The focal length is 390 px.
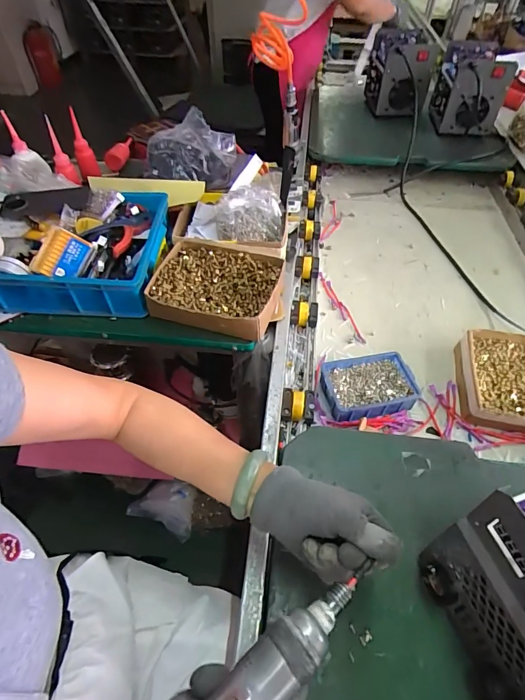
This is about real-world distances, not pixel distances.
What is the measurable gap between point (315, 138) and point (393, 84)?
0.286m

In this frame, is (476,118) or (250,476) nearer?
(250,476)

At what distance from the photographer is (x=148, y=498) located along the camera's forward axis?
1193mm

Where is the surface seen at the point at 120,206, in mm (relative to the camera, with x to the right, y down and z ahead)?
(-283, -285, 776)

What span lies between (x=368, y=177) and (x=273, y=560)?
116.5 cm

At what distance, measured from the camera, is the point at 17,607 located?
249 mm

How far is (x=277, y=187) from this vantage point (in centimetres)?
87.2

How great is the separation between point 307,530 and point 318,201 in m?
0.887

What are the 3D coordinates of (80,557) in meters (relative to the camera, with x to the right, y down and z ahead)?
(-0.240, 0.273, 0.514)

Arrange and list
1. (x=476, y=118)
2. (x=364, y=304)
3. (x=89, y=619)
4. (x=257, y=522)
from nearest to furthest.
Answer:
(x=257, y=522) < (x=89, y=619) < (x=364, y=304) < (x=476, y=118)

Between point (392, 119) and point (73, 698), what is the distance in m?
1.541

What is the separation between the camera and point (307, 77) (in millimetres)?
1692

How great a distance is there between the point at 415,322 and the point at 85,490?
3.433 feet

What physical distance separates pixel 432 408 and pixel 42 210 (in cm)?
81.9

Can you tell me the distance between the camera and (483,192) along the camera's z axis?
1154mm

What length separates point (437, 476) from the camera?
50.7 centimetres

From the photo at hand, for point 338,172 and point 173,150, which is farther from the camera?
point 338,172

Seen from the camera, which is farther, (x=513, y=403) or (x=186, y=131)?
(x=186, y=131)

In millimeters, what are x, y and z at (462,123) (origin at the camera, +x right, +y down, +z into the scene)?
(594, -673, 1156)

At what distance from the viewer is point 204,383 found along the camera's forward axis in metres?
0.950

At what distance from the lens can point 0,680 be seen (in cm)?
22.5

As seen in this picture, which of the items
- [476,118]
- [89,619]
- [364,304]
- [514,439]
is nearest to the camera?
[89,619]

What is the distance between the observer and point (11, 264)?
0.644 m
